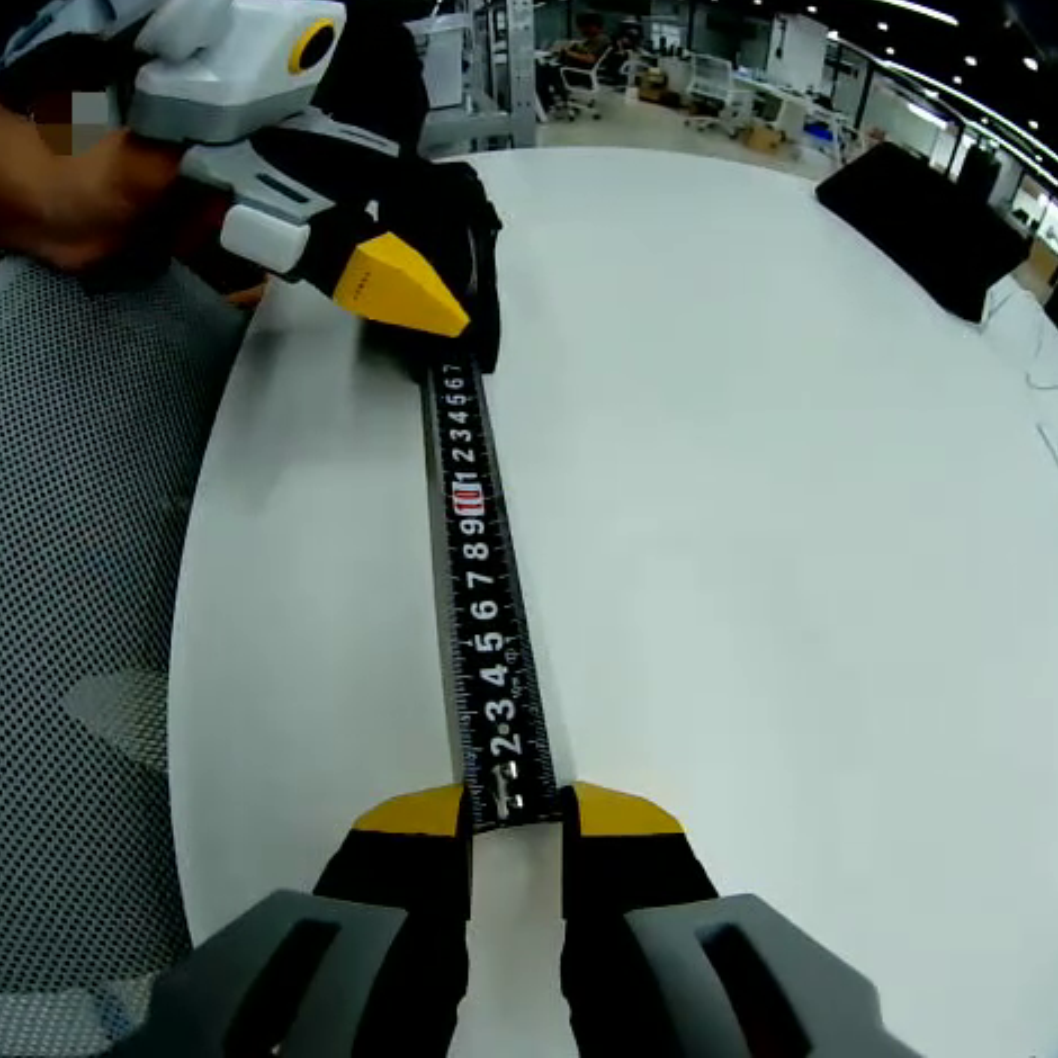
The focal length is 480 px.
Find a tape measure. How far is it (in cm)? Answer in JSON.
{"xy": [491, 669], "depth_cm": 12.1}
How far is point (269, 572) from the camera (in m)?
0.162
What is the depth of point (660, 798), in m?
0.123
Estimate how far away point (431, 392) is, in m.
0.182
